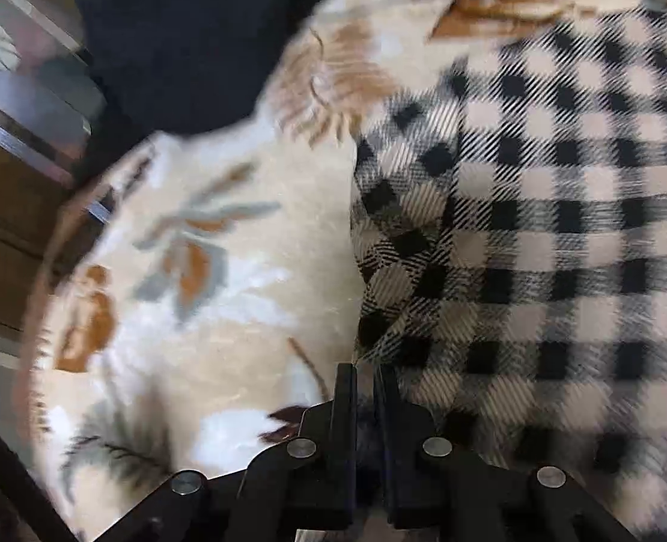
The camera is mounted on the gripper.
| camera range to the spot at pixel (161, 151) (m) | 0.389 |
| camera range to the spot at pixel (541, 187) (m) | 0.119 |
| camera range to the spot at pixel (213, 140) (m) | 0.330 |
